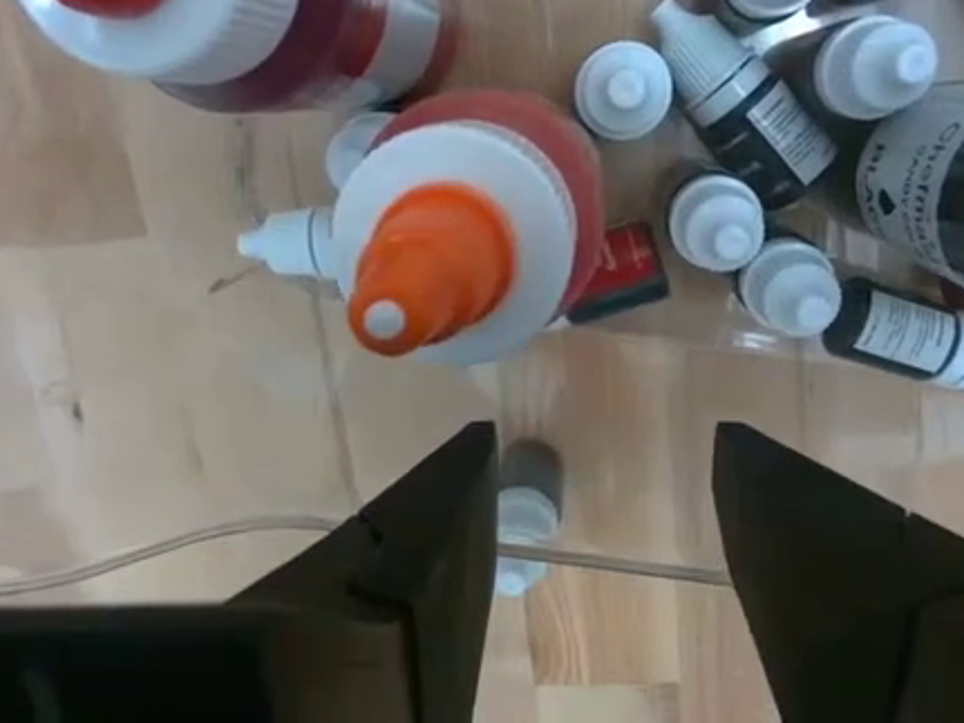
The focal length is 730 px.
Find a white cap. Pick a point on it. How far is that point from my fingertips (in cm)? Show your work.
Where the fingertips would meet: at (606, 446), depth ≈ 10.9 cm
White cap: at (875, 70), depth ≈ 12.5 cm
Ahead = object depth - fingertip depth = 12.5 - 10.9 = 1.6 cm
Right of the fingertips ≈ 4.9 cm
Down from the fingertips ≈ -6.3 cm
Distance = sqrt(ahead^2 + right^2 + down^2) = sqrt(1.6^2 + 4.9^2 + (-6.3)^2) = 8.1 cm
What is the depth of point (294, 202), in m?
0.182
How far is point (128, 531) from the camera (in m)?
0.216
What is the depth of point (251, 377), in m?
0.197
